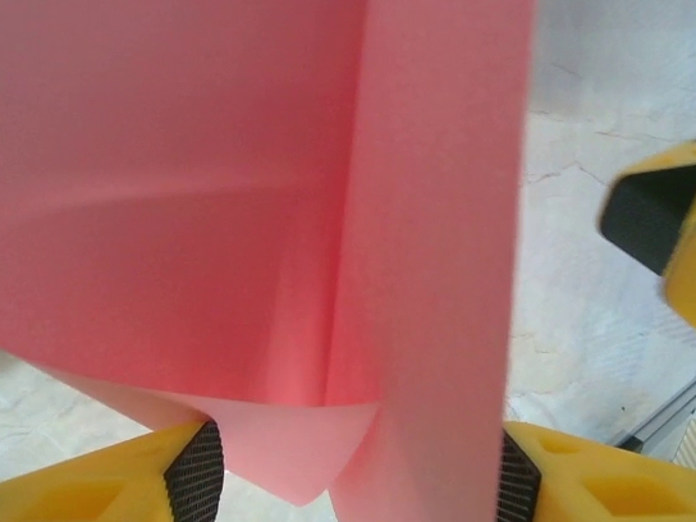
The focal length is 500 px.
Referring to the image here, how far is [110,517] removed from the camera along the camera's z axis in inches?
2.36

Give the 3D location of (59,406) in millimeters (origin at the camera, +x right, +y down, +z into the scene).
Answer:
(-63, 32, 110)

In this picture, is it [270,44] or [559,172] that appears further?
[559,172]

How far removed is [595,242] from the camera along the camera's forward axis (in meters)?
0.260

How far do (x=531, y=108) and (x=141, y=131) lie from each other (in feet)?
0.457

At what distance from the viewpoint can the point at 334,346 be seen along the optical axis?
0.143 metres

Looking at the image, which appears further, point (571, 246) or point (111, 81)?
point (571, 246)

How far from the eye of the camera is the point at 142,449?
0.077 meters

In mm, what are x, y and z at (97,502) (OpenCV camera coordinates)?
(-35, 34, 71)

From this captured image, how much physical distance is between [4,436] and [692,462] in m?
0.756

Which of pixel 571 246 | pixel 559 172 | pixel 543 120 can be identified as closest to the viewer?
pixel 543 120

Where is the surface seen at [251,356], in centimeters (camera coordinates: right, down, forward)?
(-2.6, 2.6, 13.8)

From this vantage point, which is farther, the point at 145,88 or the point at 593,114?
the point at 593,114

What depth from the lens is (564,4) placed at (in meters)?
0.174

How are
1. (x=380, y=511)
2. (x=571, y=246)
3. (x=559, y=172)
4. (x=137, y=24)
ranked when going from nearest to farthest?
(x=137, y=24)
(x=380, y=511)
(x=559, y=172)
(x=571, y=246)

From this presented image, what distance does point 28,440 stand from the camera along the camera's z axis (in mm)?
108

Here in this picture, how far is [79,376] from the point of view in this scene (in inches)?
4.33

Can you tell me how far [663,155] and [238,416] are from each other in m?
0.121

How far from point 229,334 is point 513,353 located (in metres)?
0.161

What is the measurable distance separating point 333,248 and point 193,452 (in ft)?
0.246

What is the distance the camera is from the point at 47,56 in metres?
0.087

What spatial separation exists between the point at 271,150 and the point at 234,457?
7.5 centimetres

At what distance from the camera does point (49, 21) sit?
0.279ft
